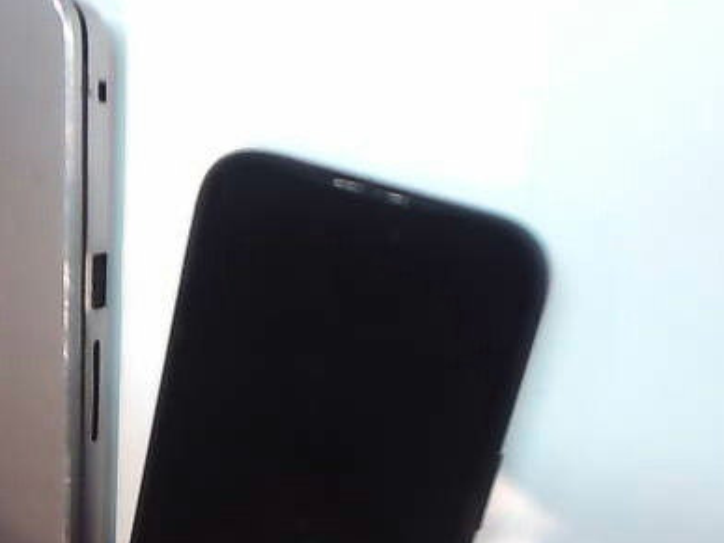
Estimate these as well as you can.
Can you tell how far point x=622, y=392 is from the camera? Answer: around 178mm
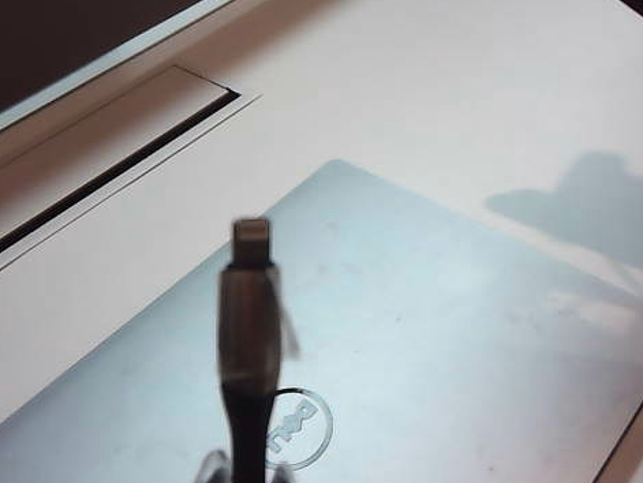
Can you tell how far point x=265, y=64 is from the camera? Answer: around 555mm
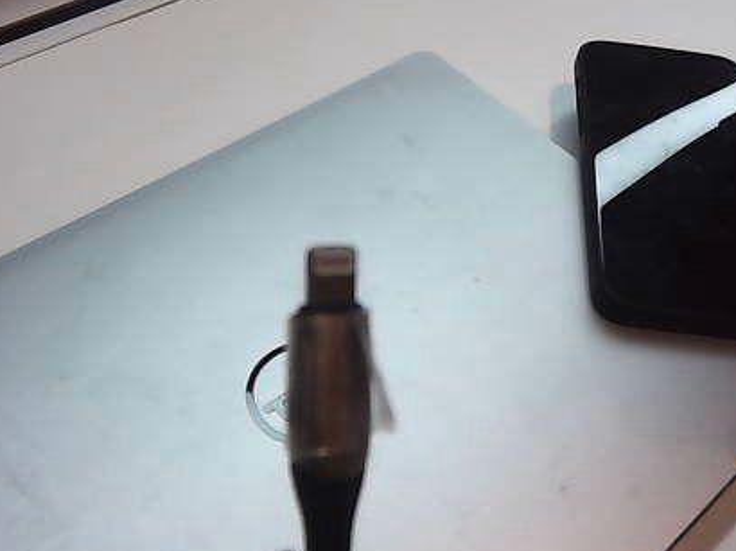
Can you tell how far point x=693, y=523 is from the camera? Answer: around 256mm
